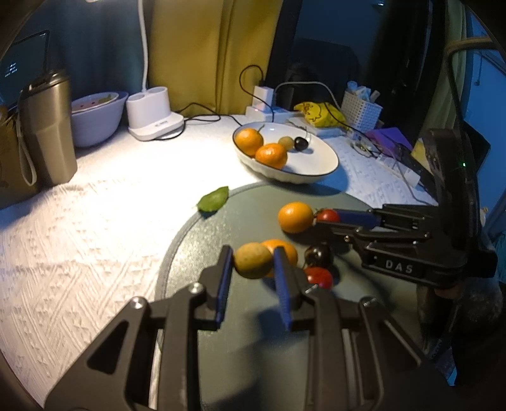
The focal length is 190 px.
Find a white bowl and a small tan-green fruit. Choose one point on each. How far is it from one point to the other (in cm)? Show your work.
White bowl: pixel (310, 166), depth ≈ 30.5 cm
Small tan-green fruit: pixel (253, 263), depth ≈ 11.0 cm
Offset in the image plane ≈ 13.6 cm
Depth offset = 30.5 - 11.0 = 19.5 cm
Distance = sqrt(offset in the image plane^2 + depth offset^2) = sqrt(13.6^2 + 19.5^2) = 23.8 cm
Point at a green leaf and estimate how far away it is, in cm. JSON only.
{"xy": [215, 200], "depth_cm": 21.7}
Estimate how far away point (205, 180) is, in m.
0.24
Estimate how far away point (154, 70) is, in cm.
29.0
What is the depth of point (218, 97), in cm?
40.3
